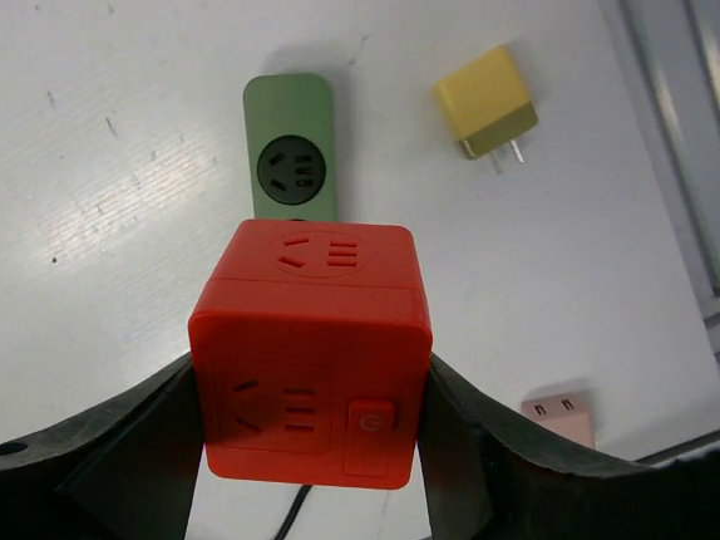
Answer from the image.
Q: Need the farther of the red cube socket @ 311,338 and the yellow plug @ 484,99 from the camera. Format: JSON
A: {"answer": "yellow plug"}
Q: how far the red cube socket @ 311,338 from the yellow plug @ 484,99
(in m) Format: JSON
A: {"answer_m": 0.194}
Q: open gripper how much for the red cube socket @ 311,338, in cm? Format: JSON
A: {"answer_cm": 5.8}
